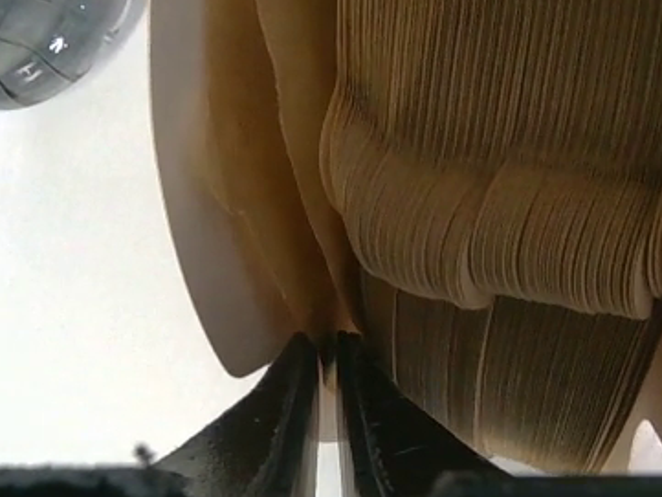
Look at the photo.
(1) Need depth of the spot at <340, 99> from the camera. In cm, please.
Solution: Somewhere near 10.0 centimetres.
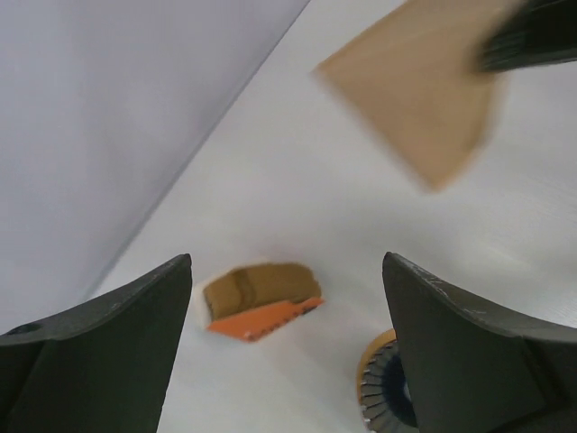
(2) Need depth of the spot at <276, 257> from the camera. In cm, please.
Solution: Somewhere near 55.3 centimetres.
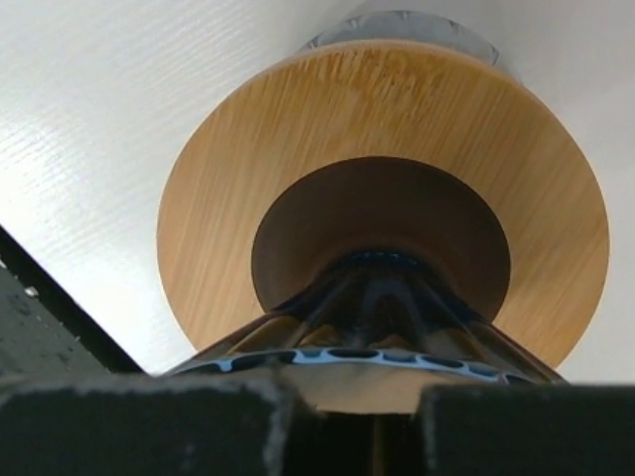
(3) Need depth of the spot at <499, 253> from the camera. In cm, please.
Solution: Somewhere near 15.0 centimetres.
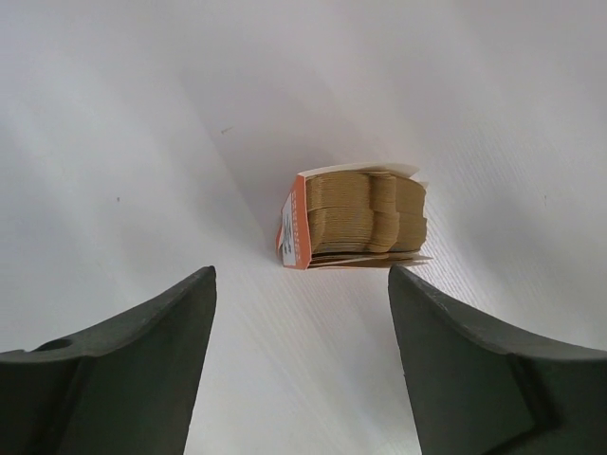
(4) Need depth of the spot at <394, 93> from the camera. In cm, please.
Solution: Somewhere near 34.1 centimetres.
